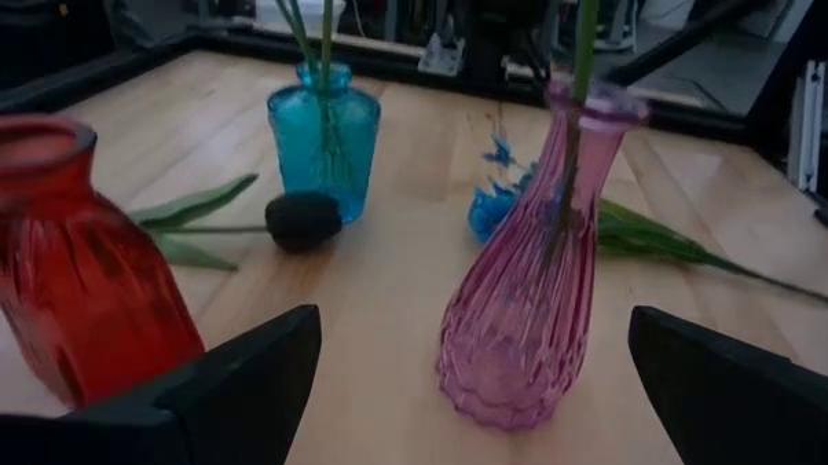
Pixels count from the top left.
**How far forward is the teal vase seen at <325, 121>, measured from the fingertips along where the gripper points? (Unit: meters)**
It's 0.184 meters.

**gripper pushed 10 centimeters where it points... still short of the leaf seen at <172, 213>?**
yes

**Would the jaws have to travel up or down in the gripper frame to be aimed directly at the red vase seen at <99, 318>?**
You'd move down.

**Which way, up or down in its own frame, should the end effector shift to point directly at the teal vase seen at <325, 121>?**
Move the gripper up.

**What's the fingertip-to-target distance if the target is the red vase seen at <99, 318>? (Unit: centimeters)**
That's about 15.0 centimeters.

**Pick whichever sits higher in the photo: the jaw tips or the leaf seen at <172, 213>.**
In the photo, the leaf seen at <172, 213> appears higher than the jaw tips.

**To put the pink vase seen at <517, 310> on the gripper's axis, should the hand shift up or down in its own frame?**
Move the gripper down.

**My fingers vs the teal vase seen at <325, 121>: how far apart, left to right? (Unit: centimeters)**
My estimate is 8.2 centimeters left.

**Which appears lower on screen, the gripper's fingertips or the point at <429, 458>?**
In the photo, the point at <429, 458> appears lower than the gripper's fingertips.

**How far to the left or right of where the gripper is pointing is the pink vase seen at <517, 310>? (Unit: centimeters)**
That's 1.9 centimeters right.

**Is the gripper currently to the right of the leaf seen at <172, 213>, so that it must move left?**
yes

